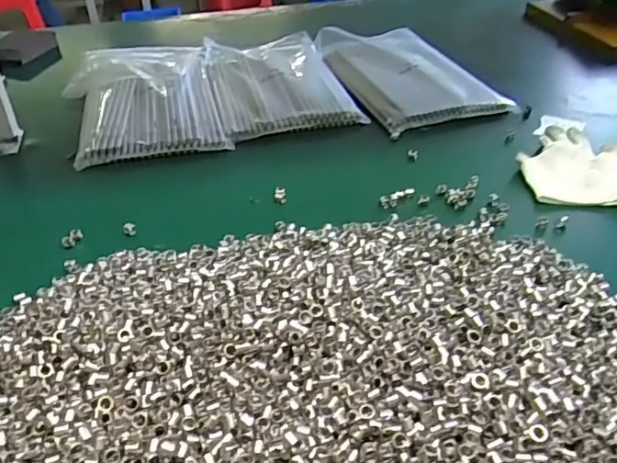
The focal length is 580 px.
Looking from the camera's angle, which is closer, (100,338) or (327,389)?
(327,389)

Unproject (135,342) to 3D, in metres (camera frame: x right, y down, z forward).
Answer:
(-0.129, 0.082, 0.428)

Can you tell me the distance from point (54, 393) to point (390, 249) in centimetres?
30.0

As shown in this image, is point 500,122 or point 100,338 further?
point 500,122

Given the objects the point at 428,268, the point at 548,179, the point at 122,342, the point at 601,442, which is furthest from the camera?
the point at 548,179

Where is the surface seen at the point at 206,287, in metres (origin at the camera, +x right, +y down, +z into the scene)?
(-0.083, 0.045, 0.466)

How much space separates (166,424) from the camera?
37.6 centimetres

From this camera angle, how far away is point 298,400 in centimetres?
38.8

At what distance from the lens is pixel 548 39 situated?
1.04 meters

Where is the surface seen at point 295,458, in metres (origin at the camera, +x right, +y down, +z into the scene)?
(-0.008, 0.141, 0.357)

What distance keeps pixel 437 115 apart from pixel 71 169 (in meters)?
0.46

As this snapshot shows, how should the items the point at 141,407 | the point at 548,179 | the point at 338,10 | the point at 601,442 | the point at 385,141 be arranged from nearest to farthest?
1. the point at 601,442
2. the point at 141,407
3. the point at 548,179
4. the point at 385,141
5. the point at 338,10

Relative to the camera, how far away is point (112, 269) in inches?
19.96

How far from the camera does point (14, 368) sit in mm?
418

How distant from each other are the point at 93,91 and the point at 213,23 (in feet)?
1.21

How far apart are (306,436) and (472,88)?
59.6 centimetres

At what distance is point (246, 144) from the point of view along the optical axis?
717 millimetres

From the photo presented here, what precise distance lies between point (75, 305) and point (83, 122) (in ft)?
1.28

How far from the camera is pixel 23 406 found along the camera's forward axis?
1.292 ft

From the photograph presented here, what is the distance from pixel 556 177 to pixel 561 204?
1.41 inches

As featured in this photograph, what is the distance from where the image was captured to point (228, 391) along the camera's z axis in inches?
15.33

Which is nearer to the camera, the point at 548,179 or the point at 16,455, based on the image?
the point at 16,455

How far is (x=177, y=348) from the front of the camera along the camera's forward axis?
419mm
